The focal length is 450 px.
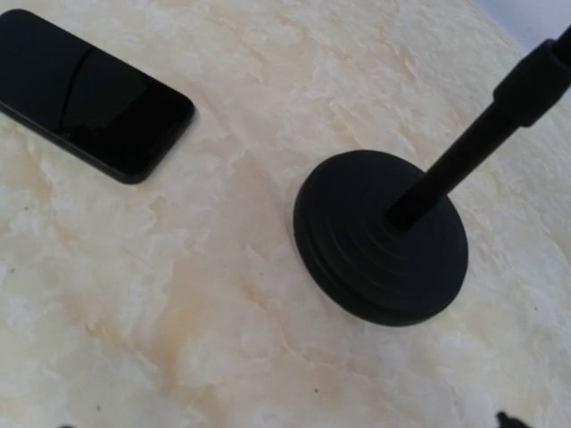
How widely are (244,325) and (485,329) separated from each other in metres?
0.151

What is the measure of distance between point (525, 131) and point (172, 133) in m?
0.323

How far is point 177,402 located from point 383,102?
0.256 meters

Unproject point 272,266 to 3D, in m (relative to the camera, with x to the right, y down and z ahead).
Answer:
(-0.005, 0.027, 0.238)

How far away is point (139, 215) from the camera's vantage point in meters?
0.228

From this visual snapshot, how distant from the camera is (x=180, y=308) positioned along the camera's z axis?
211 mm

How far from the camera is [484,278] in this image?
282mm

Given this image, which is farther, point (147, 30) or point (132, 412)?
point (147, 30)

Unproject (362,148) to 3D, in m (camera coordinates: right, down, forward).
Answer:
(0.055, -0.045, 0.305)

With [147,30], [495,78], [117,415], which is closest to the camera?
[117,415]

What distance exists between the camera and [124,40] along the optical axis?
11.31 inches

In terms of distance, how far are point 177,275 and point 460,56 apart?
14.00 inches

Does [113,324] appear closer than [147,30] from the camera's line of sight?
Yes

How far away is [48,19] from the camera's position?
277mm

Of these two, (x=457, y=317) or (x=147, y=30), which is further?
(x=147, y=30)

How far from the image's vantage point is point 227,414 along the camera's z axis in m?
0.193

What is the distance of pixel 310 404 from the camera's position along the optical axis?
207 millimetres

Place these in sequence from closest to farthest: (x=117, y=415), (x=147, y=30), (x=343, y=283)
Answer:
(x=117, y=415)
(x=343, y=283)
(x=147, y=30)

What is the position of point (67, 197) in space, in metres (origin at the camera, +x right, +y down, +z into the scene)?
(-0.109, -0.009, 0.220)

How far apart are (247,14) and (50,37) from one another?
153 millimetres

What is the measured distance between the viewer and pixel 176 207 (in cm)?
23.8

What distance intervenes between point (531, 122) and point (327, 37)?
0.229m

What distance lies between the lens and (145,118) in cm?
25.2
